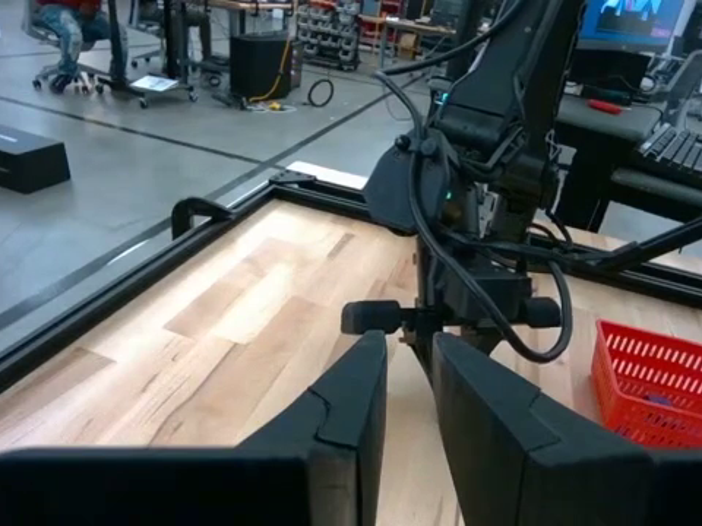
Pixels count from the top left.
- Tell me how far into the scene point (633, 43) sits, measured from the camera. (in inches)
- 40.8 inches
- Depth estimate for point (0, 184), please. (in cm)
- 248.4 centimetres
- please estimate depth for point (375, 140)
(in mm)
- 3835 millimetres
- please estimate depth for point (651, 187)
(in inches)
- 34.5 inches
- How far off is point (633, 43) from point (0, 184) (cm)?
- 283.9 centimetres
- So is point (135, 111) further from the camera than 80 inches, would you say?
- yes
